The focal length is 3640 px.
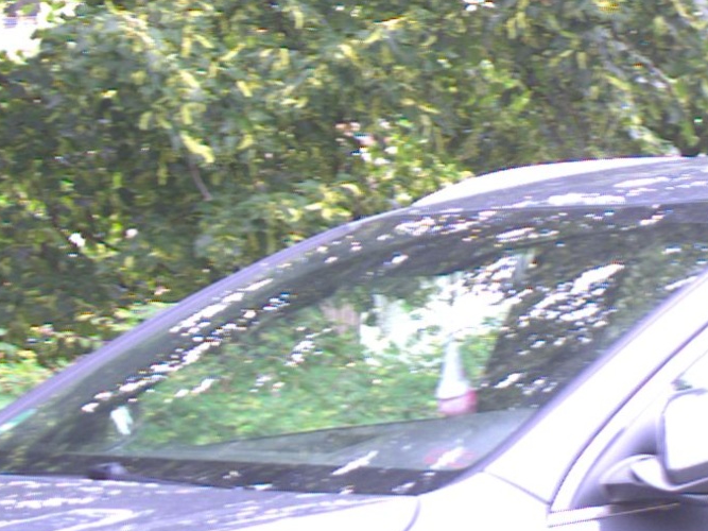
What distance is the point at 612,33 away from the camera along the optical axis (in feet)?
30.4

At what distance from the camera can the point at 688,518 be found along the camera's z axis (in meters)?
4.64

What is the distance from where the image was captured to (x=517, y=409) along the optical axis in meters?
6.40

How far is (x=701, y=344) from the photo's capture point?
497 cm

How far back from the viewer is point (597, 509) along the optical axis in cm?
470

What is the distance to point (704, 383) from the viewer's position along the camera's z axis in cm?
484
